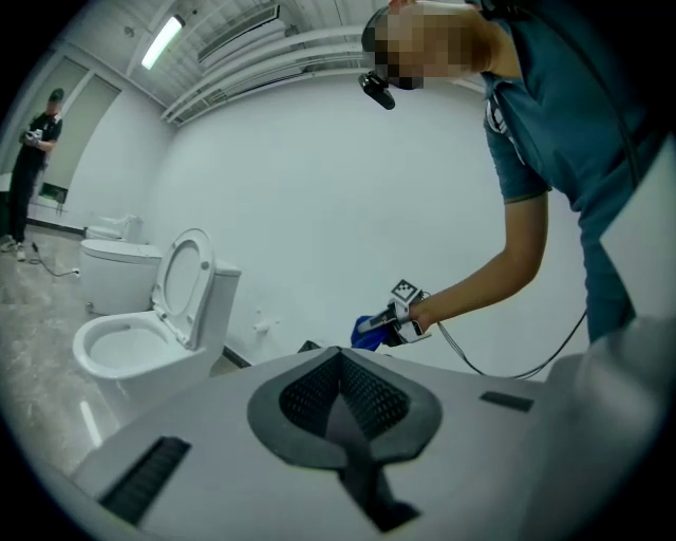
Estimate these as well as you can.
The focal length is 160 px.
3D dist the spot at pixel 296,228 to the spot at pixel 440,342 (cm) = 104.4
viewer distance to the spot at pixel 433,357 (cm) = 71.5
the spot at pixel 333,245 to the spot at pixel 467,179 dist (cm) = 94.5
